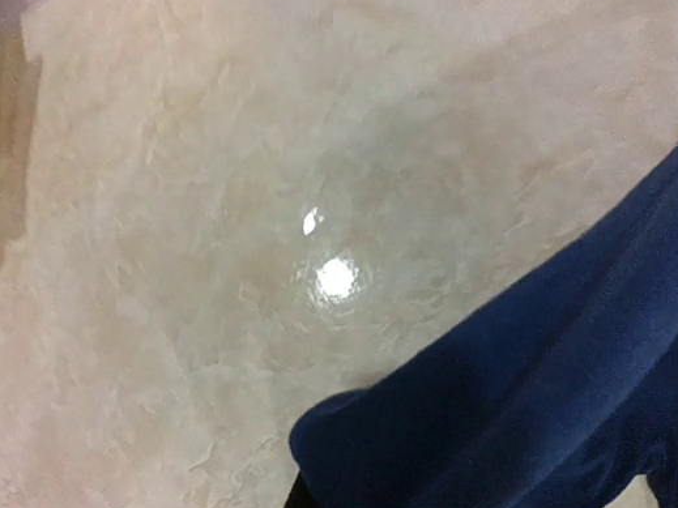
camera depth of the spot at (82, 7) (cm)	32
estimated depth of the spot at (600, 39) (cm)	29
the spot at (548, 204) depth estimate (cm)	26
